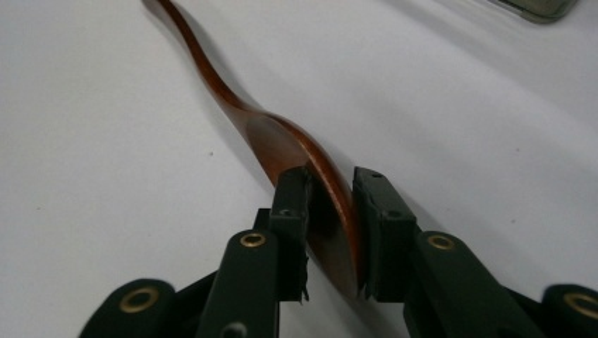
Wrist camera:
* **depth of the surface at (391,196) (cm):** 8.0
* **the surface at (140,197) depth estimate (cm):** 12.4
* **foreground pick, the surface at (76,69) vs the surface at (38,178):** surface at (38,178)
